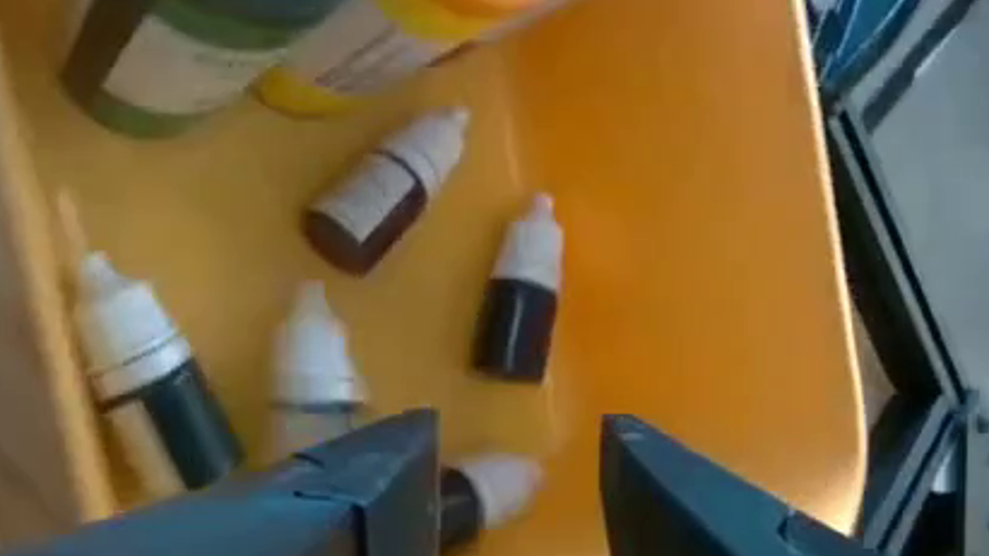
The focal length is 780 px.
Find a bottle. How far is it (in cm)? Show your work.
Position in the image: (362, 215)
Opposite edges: (369, 157), (422, 210)
Apparent size = √((422 − 369)² + (210 − 157)²) = 75 px
Actual size ≈ 1.7 cm
Depth = focal length × actual size / apparent size = 780 × 1.7 / 75 = 17.7 cm
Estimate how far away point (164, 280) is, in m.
0.16
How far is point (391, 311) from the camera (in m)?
0.19
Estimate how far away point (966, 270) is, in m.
2.21
